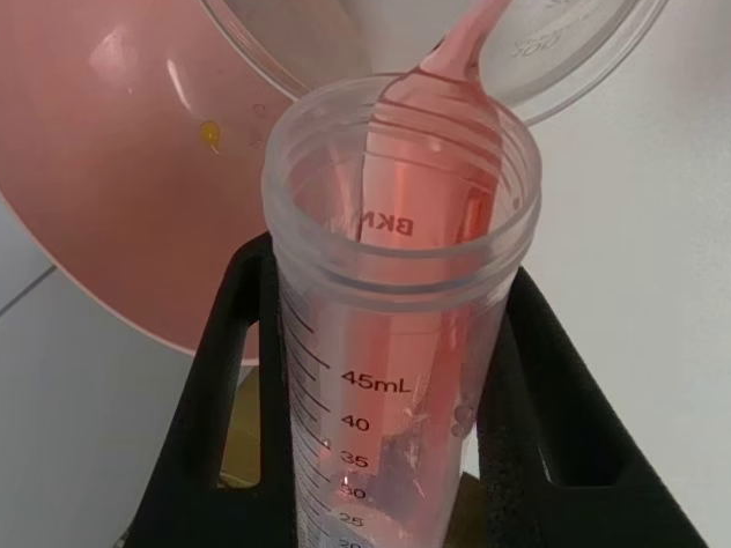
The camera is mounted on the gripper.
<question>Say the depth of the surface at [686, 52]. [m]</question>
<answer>Approximately 0.203 m</answer>
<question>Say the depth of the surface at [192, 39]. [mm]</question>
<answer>Approximately 257 mm</answer>
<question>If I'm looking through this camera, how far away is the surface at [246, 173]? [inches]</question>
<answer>Approximately 11.3 in</answer>
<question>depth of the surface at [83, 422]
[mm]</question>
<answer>Approximately 540 mm</answer>
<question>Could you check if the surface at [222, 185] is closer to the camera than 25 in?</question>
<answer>Yes</answer>
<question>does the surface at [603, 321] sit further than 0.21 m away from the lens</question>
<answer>Yes</answer>
